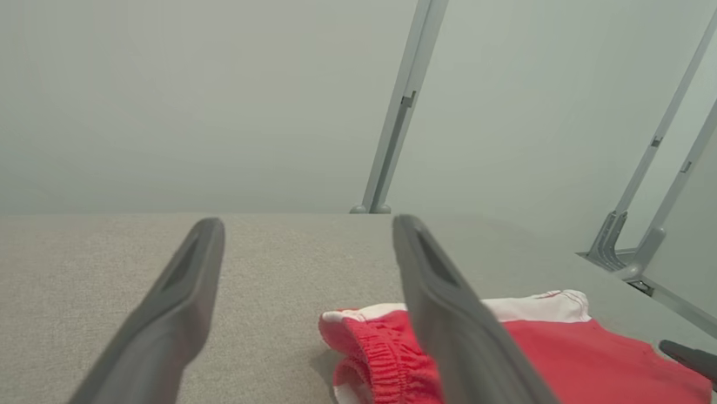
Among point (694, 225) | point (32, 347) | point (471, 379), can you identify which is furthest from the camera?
point (694, 225)

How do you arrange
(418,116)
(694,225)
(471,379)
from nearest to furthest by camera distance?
1. (471,379)
2. (418,116)
3. (694,225)

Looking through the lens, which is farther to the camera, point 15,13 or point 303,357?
point 15,13

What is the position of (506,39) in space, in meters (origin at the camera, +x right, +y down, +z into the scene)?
(0.308, -0.340, 0.924)

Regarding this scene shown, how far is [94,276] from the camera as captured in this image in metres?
0.305

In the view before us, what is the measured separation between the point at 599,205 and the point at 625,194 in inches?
4.43

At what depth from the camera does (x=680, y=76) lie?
128.6cm

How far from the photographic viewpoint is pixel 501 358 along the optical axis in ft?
0.227

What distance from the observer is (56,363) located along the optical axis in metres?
0.227

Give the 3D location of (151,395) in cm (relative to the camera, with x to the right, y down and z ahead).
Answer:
(-3.1, 3.0, 6.2)

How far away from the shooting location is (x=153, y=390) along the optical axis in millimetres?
63

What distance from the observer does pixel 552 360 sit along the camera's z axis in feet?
1.134

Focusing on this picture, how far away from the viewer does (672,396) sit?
0.310 meters

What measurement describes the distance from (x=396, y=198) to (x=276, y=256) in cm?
61.0

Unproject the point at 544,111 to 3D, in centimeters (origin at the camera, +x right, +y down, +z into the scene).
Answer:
(44.6, -22.1, 108.0)

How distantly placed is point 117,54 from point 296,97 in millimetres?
295

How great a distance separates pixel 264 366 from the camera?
0.270m

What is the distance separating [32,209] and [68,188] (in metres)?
0.061

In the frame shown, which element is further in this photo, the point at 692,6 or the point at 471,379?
the point at 692,6

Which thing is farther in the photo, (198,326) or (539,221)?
(539,221)

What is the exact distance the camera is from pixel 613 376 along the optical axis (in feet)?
1.103

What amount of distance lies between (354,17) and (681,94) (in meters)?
1.118

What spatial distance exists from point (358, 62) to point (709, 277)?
113.3cm
